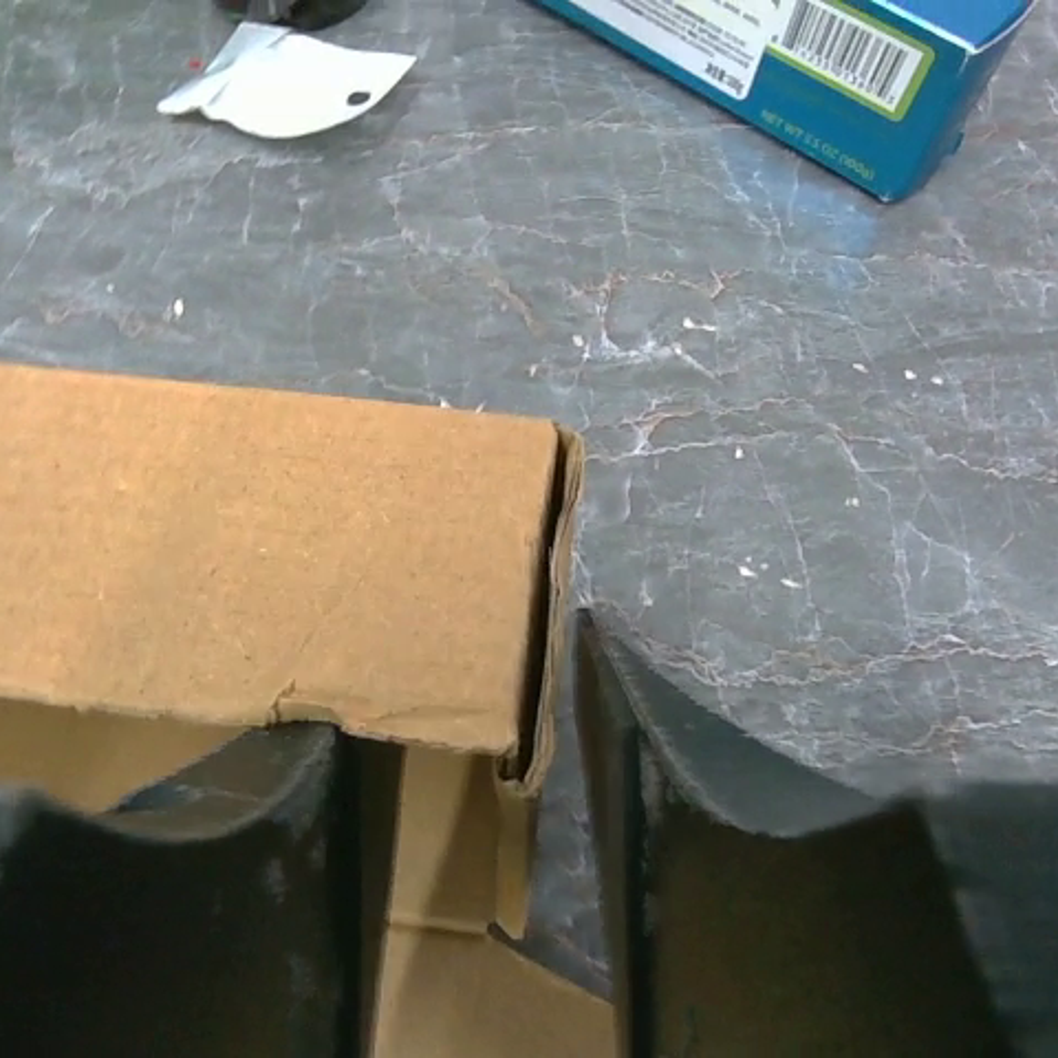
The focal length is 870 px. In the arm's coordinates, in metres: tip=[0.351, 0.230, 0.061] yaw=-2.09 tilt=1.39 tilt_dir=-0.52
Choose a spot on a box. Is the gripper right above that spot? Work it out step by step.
Box: at (867, 87)
Going straight down, the gripper lands at: (490, 635)
Gap right in the image ≈ 0.106 m
Gap up in the image ≈ 0.165 m
Image right, in the arm's axes = (cos(yaw), sin(yaw)) = (cos(-2.09), sin(-2.09)) = (-0.496, -0.868)
Image up, in the arm's axes = (-sin(yaw), cos(yaw)) = (0.868, -0.496)
Move = gap right × image right + gap up × image up = 0.106 × (-0.496, -0.868) + 0.165 × (0.868, -0.496) = (0.091, -0.174) m
New position = tip + move = (0.351, 0.230) + (0.091, -0.174) = (0.442, 0.056) m
Distance to move = √(0.091² + (-0.174)²) = 0.196 m
Lined up (within 0.02 m)? 0.196 ≥ 0.02, so no
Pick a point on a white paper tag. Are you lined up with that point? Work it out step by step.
White paper tag: at (278, 87)
Going straight down, the gripper lands at: (490, 635)
Gap right in the image ≈ -0.067 m
Gap up in the image ≈ 0.201 m
Image right, in the arm's axes = (cos(yaw), sin(yaw)) = (cos(-2.09), sin(-2.09)) = (-0.496, -0.868)
Image up, in the arm's axes = (-sin(yaw), cos(yaw)) = (0.868, -0.496)
Move = gap right × image right + gap up × image up = -0.067 × (-0.496, -0.868) + 0.201 × (0.868, -0.496) = (0.208, -0.042) m
New position = tip + move = (0.351, 0.230) + (0.208, -0.042) = (0.559, 0.188) m
Distance to move = √(0.208² + (-0.042)²) = 0.212 m
Lined up (within 0.02 m)? 0.212 ≥ 0.02, so no
